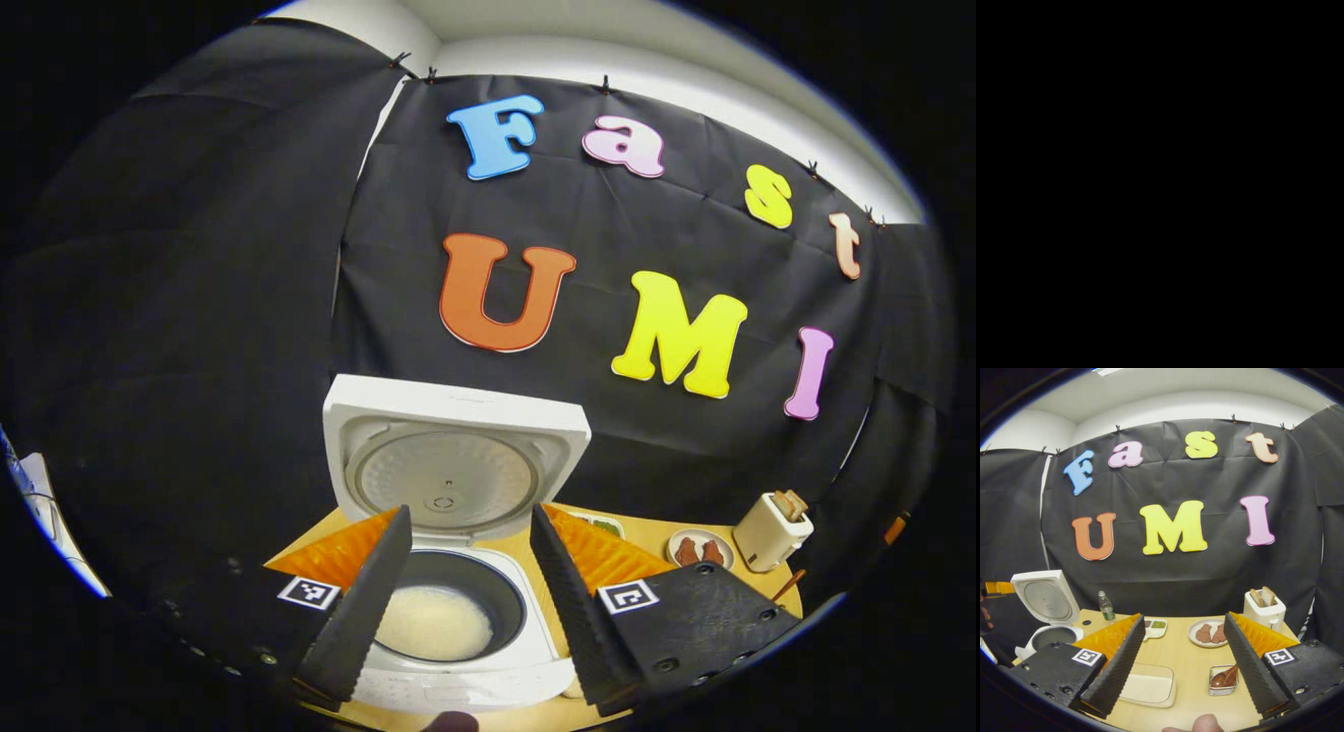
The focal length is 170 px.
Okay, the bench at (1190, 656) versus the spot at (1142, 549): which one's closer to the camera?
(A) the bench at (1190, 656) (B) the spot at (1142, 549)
(A)
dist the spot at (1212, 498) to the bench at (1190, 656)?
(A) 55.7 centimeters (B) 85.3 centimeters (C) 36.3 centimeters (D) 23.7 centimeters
(B)
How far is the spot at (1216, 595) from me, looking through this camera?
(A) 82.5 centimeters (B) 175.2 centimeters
(A)
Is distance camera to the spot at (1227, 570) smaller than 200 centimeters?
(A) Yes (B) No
(A)
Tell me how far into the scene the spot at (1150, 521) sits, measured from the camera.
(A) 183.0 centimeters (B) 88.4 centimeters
(B)
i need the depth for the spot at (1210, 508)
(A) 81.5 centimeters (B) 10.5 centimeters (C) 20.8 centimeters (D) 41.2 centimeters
(A)
